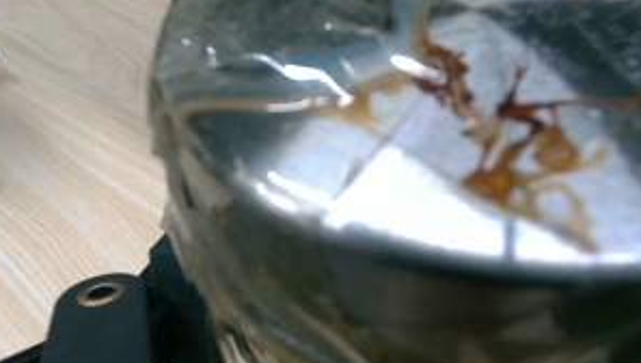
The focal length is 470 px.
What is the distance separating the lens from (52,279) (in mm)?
193

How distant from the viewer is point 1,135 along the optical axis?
10.08 inches

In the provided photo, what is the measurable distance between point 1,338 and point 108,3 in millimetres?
267

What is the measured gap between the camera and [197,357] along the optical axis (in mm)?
80

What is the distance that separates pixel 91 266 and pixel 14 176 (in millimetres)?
75

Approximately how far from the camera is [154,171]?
233mm

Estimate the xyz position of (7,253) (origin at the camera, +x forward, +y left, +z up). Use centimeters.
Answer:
(20.2, 12.6, -2.9)

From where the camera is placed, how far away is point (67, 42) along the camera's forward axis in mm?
322

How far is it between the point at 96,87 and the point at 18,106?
0.040 m

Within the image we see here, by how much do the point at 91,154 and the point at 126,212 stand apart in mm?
48

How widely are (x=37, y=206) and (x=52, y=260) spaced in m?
0.035

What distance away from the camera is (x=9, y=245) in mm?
205

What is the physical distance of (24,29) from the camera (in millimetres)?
335

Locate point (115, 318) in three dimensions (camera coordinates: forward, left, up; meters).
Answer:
(0.068, 0.028, -0.019)

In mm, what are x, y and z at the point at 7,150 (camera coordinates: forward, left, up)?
(247, 155, 16)

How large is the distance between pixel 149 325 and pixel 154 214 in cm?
15.4

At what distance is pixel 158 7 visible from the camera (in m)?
0.355

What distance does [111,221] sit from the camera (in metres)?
0.213
